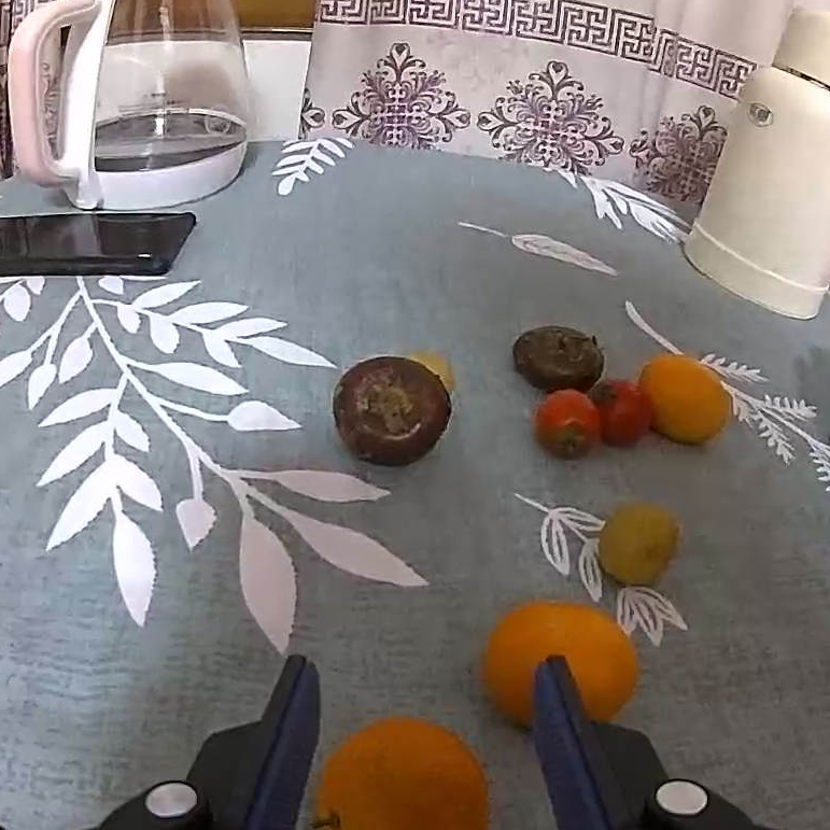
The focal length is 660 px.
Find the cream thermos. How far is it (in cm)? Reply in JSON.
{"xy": [795, 167], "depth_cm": 37.5}
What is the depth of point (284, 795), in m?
0.09
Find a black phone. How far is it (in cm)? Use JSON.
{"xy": [62, 244], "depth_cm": 32.8}
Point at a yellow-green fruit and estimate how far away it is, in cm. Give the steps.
Pixel: (638, 540)
Edges: (638, 503), (638, 588)
Size in pixels = 588 - 503 = 85 px
Real size ~ 2.9 cm
Distance from the camera = focal length * real size / size in pixels = 660 * 2.9 / 85 = 22.5 cm
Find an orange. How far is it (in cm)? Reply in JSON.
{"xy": [404, 804], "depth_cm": 12.5}
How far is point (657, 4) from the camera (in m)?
0.47
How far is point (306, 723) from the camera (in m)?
0.10
